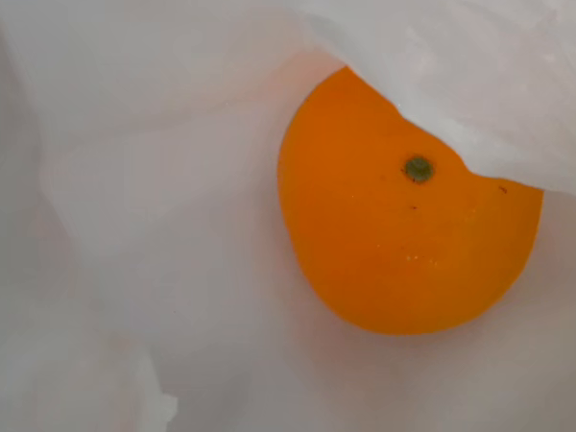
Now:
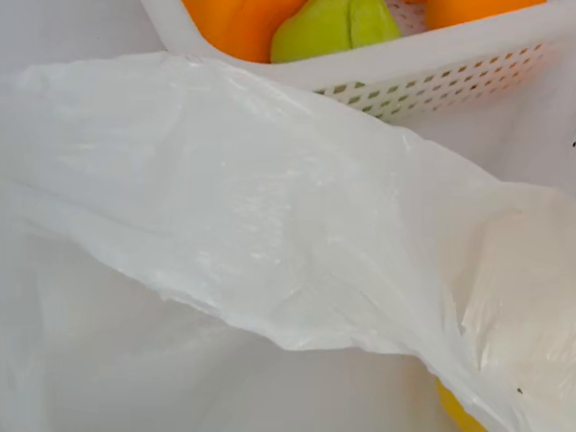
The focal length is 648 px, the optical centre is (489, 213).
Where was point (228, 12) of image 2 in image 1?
out of view
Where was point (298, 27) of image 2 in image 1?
out of view
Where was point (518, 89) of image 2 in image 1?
out of view
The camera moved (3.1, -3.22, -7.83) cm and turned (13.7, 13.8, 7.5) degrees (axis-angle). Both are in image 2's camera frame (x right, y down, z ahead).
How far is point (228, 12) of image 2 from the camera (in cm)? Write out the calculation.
In image 1: out of view, so can't triangulate
Estimated depth ≈ 32.2 cm
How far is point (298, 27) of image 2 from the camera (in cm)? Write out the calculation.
In image 1: out of view, so can't triangulate
Estimated depth ≈ 32.2 cm
